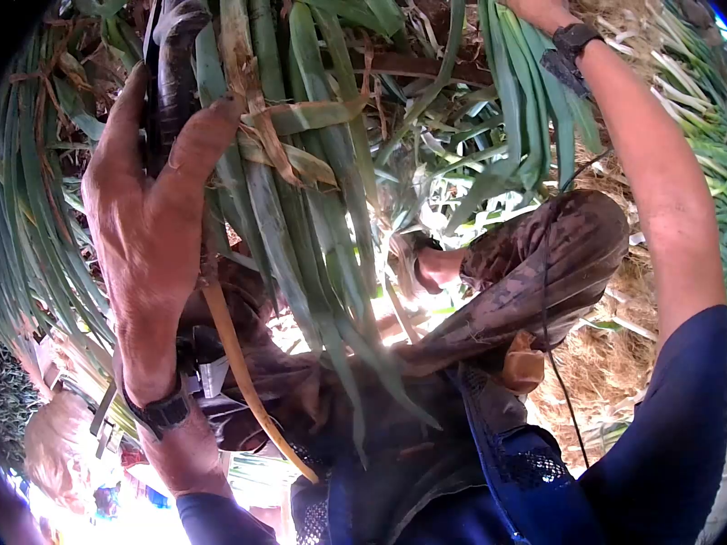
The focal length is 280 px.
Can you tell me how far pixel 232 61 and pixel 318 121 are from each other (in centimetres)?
12.1

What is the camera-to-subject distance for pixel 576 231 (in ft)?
0.98

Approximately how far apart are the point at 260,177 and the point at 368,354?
0.22 metres

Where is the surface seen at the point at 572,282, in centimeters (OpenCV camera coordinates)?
(28.3, 1.2, 30.1)

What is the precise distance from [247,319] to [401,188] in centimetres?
42.1

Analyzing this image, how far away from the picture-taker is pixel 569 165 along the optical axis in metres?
0.29

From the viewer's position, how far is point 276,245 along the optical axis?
27.1 centimetres

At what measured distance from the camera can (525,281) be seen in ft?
1.10

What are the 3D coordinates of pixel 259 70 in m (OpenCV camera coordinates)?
(-0.107, -0.202, 0.211)

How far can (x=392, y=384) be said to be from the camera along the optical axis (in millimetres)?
295

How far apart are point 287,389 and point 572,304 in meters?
0.39

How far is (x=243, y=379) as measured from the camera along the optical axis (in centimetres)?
18.2

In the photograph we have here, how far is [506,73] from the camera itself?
280 mm

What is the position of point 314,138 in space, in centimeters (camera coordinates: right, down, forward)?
(-5.0, -13.4, 25.5)

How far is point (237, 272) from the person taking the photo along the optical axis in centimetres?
41.0

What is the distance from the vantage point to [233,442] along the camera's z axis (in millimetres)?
263
